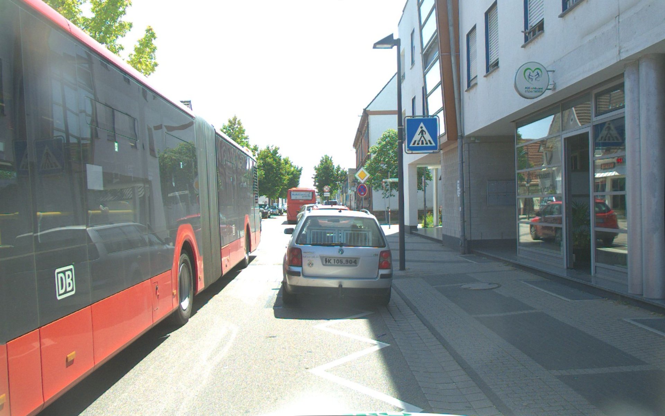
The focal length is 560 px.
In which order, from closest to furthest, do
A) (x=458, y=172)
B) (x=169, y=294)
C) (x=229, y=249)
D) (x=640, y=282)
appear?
(x=169, y=294) → (x=640, y=282) → (x=229, y=249) → (x=458, y=172)

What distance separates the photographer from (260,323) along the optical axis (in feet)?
24.1

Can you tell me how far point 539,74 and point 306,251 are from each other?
5060 millimetres

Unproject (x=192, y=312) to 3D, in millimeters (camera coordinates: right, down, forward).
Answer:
(-1994, 1401, 7646)

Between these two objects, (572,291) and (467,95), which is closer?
(572,291)

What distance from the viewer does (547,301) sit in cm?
821

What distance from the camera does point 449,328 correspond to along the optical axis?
23.0 ft

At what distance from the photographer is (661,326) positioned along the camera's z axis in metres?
6.31

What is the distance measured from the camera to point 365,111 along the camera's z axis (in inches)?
1978

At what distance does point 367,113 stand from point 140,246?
4565cm

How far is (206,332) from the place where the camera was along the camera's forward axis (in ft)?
22.9

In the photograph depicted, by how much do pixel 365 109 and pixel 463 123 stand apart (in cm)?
3466

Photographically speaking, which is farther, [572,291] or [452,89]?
[452,89]

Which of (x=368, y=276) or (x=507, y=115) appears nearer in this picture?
(x=368, y=276)

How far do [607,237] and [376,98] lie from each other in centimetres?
4195

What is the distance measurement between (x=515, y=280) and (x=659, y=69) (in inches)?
172

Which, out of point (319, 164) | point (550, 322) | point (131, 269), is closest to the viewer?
point (131, 269)

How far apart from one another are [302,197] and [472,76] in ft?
110

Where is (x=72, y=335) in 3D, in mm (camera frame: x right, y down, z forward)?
(-1861, 876, 3924)

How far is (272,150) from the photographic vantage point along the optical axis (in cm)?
7415

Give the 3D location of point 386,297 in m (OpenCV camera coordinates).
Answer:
(0.74, 1.36, 8.57)

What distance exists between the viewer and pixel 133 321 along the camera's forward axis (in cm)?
522

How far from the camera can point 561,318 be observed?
7182 mm
